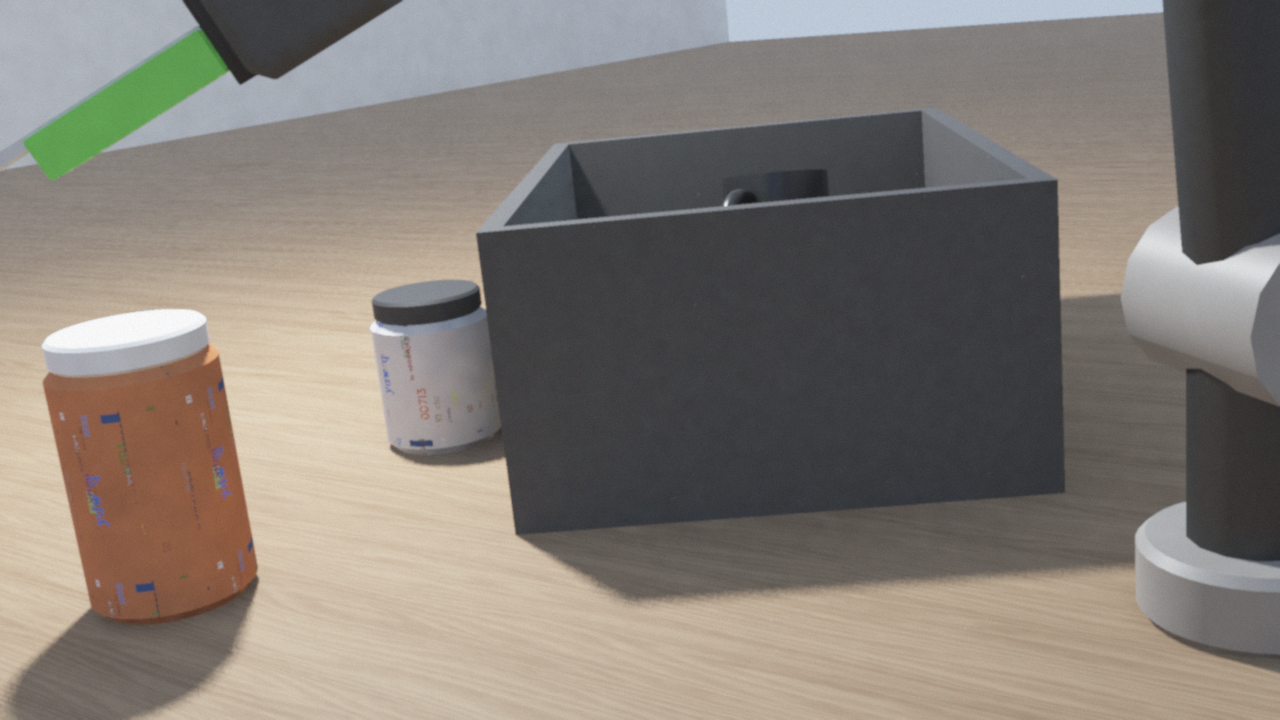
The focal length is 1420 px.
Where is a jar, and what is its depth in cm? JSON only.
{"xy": [435, 366], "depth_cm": 91.9}
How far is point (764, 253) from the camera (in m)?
0.739
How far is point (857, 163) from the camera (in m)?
1.110
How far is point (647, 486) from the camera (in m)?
0.776
